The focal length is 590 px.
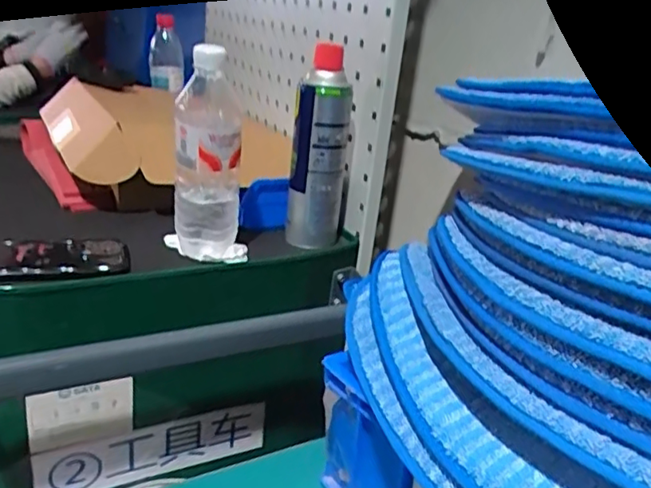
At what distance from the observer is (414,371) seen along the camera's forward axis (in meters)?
0.42

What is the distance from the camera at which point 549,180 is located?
14.88 inches

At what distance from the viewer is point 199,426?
709 mm

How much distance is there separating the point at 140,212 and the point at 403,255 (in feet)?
1.30

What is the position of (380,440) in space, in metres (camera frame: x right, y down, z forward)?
(0.043, 0.154, 0.464)

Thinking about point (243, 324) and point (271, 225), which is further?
point (271, 225)

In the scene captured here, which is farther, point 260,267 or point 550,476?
point 260,267

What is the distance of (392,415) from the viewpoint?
1.361 ft

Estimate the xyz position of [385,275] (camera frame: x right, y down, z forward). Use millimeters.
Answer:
(52, 27, 511)

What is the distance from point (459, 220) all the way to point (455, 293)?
84 millimetres

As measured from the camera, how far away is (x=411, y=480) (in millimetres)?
444

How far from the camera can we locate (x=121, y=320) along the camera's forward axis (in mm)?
624

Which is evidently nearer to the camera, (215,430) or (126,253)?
(126,253)

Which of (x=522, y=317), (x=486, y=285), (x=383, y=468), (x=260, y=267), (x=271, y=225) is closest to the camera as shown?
(x=522, y=317)

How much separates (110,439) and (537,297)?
50.4 centimetres

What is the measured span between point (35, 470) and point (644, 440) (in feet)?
1.94

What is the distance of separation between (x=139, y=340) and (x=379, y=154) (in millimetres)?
350

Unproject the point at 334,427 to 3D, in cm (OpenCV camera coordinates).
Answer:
(0.8, 15.4, 50.1)

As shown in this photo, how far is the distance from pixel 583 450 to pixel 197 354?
1.250 feet

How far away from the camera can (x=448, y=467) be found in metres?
0.36

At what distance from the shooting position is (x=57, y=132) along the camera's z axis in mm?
967

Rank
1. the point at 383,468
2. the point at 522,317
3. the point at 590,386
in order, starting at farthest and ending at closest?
the point at 383,468 → the point at 522,317 → the point at 590,386

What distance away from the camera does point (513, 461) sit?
0.34 m
